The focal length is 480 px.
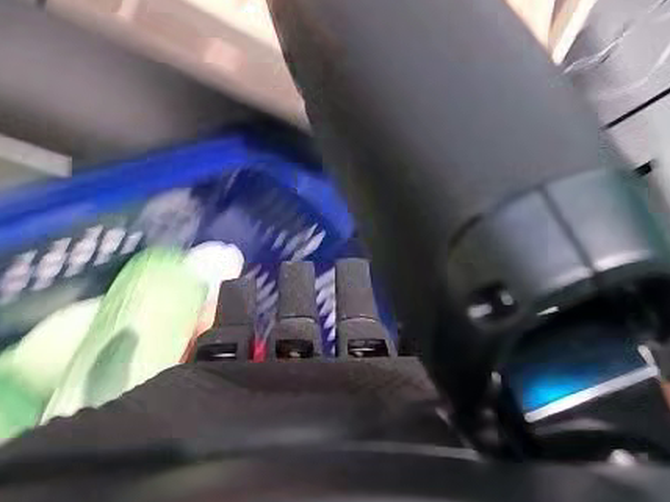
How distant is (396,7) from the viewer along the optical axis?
71mm

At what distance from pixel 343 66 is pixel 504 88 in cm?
2.5

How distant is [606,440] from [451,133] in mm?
40

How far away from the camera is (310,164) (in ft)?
1.690

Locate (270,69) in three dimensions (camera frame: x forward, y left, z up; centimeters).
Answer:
(39.5, 5.5, 15.4)

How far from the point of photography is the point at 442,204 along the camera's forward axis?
0.058 meters

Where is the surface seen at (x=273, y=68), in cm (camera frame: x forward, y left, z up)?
(39.4, 5.2, 15.5)

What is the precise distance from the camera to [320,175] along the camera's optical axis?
0.514 meters

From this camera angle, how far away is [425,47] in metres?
0.066

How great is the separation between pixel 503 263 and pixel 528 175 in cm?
1.1

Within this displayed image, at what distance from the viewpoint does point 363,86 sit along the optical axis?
0.069m

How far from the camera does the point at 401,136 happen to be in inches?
2.50

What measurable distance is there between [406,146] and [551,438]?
3.9 centimetres

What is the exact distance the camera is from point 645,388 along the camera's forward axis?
2.12 inches

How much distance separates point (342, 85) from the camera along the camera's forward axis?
73 mm

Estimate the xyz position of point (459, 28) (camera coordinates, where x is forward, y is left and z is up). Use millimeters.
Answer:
(67, -18, 32)
